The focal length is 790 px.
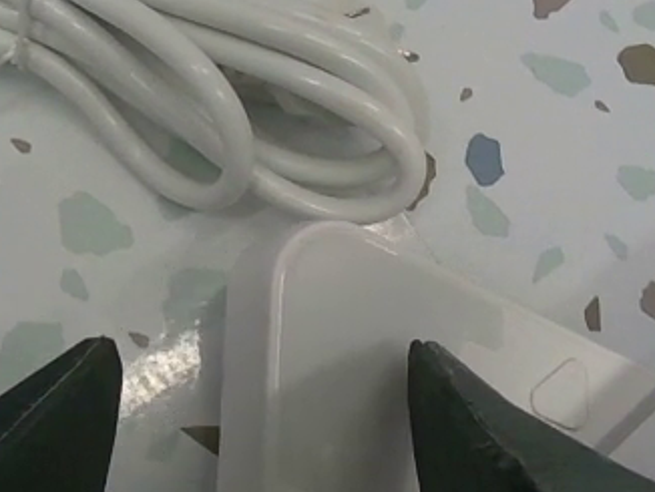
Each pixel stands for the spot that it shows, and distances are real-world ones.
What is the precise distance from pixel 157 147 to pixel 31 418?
104mm

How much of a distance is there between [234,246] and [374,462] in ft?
0.239

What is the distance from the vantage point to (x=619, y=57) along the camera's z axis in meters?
0.249

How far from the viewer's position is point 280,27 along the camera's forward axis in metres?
0.167

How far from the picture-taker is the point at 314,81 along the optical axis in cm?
16.8

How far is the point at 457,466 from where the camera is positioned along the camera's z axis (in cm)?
10.8

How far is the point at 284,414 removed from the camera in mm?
139

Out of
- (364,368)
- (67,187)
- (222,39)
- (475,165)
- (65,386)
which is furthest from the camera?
(475,165)

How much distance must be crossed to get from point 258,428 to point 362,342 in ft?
0.084

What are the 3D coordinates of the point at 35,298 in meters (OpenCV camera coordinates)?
(-0.069, 0.012, 0.182)

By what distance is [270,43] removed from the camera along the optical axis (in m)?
0.168

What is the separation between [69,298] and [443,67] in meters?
0.124

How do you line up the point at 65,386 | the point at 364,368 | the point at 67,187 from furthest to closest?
1. the point at 67,187
2. the point at 364,368
3. the point at 65,386

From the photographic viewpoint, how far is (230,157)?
6.69 inches

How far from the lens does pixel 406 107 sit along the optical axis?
174mm

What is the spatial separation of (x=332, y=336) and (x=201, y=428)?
0.055 meters

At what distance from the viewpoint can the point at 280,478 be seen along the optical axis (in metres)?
0.137

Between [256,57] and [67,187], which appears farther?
[67,187]

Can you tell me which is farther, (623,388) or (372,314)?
(623,388)

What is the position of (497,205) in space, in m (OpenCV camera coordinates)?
(0.048, -0.011, 0.222)

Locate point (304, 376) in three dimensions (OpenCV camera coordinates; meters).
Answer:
(-0.004, 0.024, 0.142)

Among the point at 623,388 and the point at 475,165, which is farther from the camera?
the point at 475,165

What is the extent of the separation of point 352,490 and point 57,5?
12.0cm
